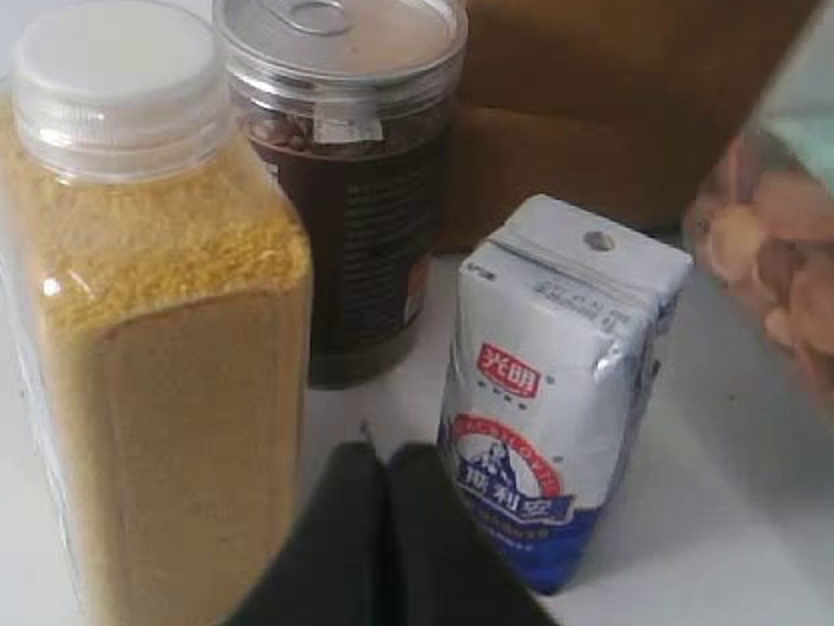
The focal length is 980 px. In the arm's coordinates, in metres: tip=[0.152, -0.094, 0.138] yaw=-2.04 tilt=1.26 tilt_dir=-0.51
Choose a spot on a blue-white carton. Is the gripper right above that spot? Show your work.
Blue-white carton: pixel (561, 397)
Going straight down, the gripper lands: below the picture
Gap right in the picture ~ 0.050 m
Gap up in the picture ~ 0.083 m
Picture right, in the arm's axes = (cos(yaw), sin(yaw)) = (cos(-2.04), sin(-2.04)) = (-0.452, -0.892)
Picture up, in the arm's axes = (-sin(yaw), cos(yaw)) = (0.892, -0.452)
Move = gap right * picture right + gap up * picture up = 0.050 * (-0.452, -0.892) + 0.083 * (0.892, -0.452) = (0.051, -0.082) m
Goal = tip + move = (0.152, -0.094) + (0.051, -0.082) = (0.203, -0.176) m
Length of the move = sqrt(0.051**2 + (-0.082)**2) = 0.097 m
Lined up (within 0.02 m)? 0.097 >= 0.02, so no
